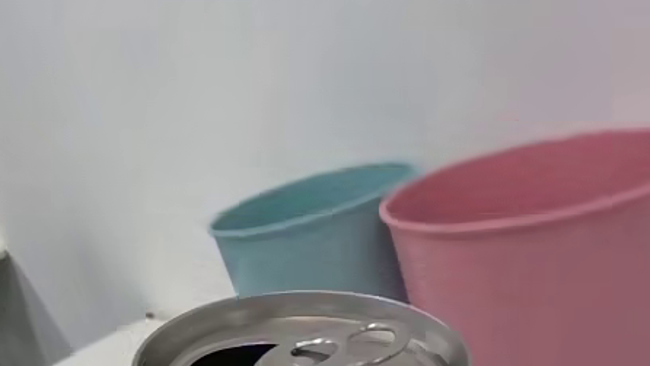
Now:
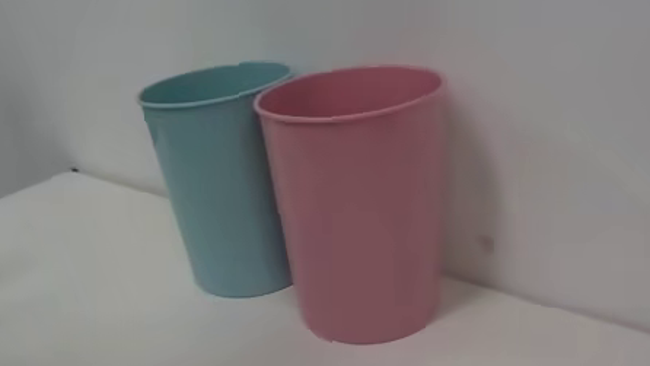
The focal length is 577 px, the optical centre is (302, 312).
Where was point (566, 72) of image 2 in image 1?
out of view
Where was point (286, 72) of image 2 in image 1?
[405, 169]
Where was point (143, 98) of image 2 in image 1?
[216, 227]
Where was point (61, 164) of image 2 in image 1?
[134, 308]
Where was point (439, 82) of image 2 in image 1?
out of view
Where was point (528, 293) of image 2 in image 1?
out of view
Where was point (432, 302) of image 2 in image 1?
out of view
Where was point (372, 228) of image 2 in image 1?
out of view
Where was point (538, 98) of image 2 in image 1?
out of view
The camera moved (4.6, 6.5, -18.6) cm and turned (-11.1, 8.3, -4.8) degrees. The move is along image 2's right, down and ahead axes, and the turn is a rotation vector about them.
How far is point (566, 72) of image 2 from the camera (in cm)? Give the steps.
Same point in image 1: out of view, so can't triangulate
Depth ≈ 45.1 cm
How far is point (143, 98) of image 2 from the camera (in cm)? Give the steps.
Same point in image 1: (216, 227)
Lens distortion: small
Without the rotation = (216, 227) rotated by (11.1, -8.3, 4.8) degrees = (134, 91)
Shift in x = 134 - 143 = -9 px, too small to triangulate
Depth ≈ 59.4 cm
